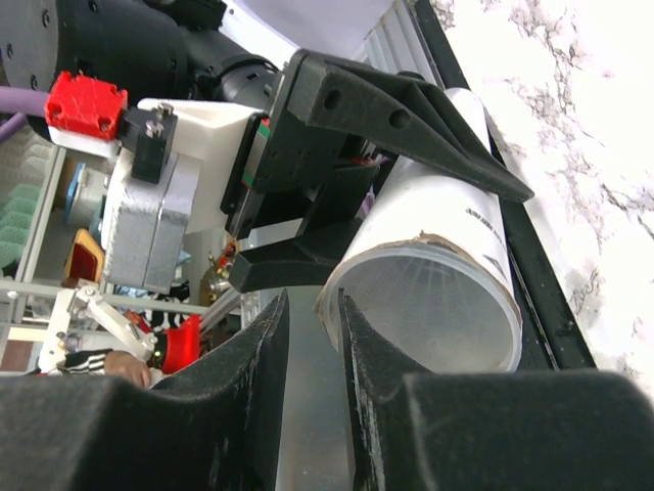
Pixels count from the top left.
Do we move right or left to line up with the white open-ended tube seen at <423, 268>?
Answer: Right.
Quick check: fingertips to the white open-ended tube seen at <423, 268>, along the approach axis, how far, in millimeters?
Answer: 13 mm.
